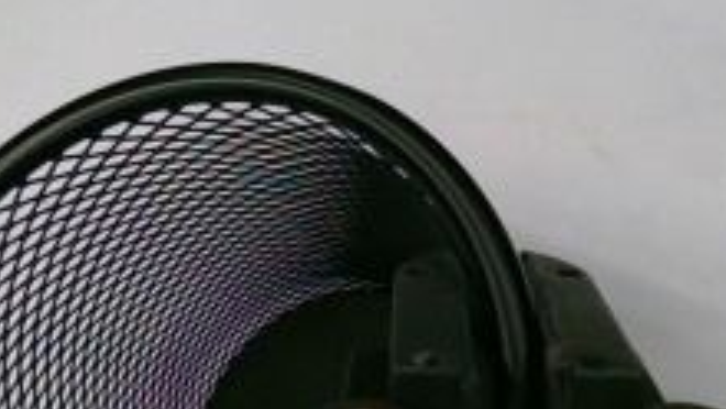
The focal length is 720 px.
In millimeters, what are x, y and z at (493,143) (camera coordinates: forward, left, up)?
(216, -40, 18)

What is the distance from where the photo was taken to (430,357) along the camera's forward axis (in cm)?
7.5

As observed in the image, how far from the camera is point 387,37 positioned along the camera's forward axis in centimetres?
24.2

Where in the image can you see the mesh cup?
[77,357]

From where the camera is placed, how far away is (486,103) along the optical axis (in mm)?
223

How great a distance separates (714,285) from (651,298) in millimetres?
17

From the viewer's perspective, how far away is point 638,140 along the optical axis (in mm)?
208

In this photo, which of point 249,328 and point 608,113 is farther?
point 608,113

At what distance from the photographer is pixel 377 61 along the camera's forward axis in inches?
9.34

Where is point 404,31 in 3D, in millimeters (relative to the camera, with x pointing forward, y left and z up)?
(241, -14, 57)

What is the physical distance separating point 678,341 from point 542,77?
0.091 meters

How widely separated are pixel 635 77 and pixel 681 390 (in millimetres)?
97

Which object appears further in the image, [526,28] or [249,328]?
[526,28]

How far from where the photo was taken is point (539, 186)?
0.678 ft

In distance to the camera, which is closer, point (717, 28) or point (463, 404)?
point (463, 404)

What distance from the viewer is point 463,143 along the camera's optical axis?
218 mm

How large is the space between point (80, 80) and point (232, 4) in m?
0.058

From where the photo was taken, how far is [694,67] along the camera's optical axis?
0.710 ft
